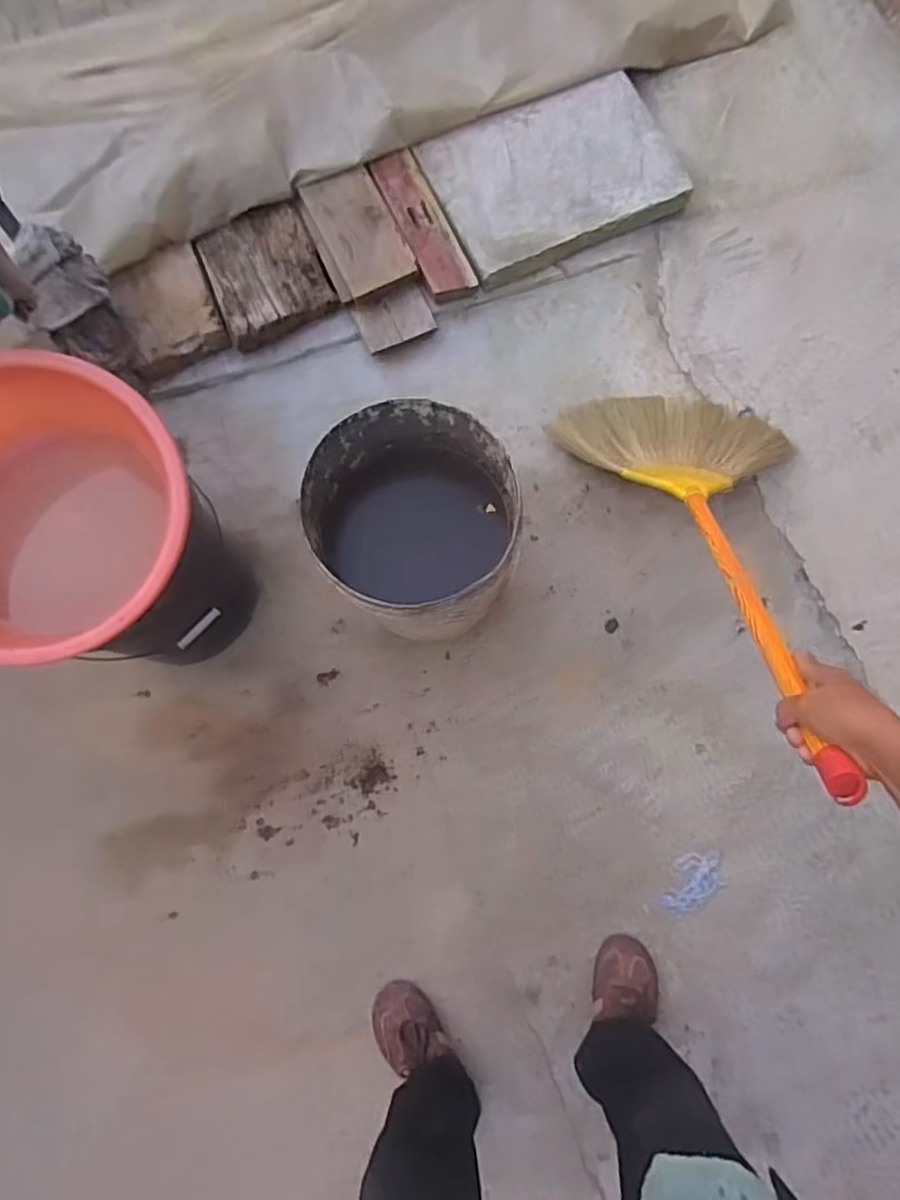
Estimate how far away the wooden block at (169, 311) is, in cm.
121.0
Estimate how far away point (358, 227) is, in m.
1.212
